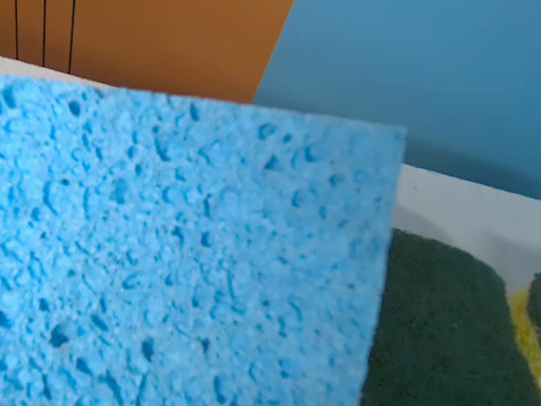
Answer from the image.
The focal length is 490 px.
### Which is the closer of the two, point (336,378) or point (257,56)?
Point (336,378)

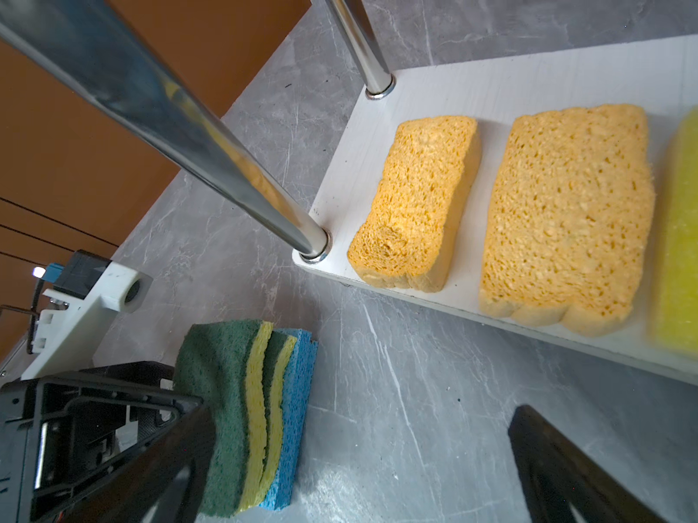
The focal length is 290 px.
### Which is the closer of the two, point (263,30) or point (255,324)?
Point (255,324)

